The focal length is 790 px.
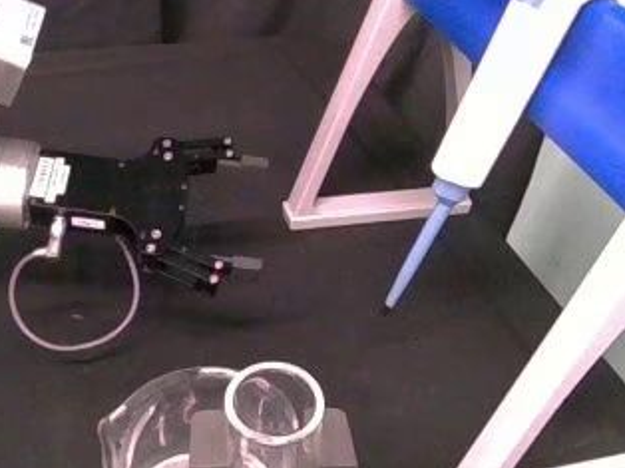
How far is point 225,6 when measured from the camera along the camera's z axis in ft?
2.959

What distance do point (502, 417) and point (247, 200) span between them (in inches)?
12.78

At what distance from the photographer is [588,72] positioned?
39.4 centimetres

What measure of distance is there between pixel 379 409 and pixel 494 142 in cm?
20.1

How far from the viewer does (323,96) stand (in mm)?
838

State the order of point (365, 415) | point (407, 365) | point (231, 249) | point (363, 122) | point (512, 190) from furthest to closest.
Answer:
point (512, 190)
point (363, 122)
point (231, 249)
point (407, 365)
point (365, 415)

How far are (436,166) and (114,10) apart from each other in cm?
53.7

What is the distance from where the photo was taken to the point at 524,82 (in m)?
0.410

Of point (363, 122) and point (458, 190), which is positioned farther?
point (363, 122)

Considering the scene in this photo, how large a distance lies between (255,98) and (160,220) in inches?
14.56

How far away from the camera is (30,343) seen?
523 mm

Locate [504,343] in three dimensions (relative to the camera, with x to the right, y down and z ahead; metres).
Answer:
(0.136, 0.078, 0.590)

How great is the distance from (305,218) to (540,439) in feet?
0.804

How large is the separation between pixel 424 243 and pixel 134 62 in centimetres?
49.6

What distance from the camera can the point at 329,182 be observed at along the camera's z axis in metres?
0.717

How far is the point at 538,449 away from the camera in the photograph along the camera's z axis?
0.526 m

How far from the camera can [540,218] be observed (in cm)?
106.9

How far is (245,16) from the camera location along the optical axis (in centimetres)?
91.6

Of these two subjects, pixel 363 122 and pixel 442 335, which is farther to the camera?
pixel 363 122

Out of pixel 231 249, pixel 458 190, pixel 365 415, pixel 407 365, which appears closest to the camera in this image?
pixel 458 190

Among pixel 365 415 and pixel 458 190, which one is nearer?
pixel 458 190

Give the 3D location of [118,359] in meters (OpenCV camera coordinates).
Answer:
(-0.132, 0.085, 0.526)

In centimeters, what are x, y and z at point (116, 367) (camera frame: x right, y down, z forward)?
(-13.2, 9.0, 52.0)
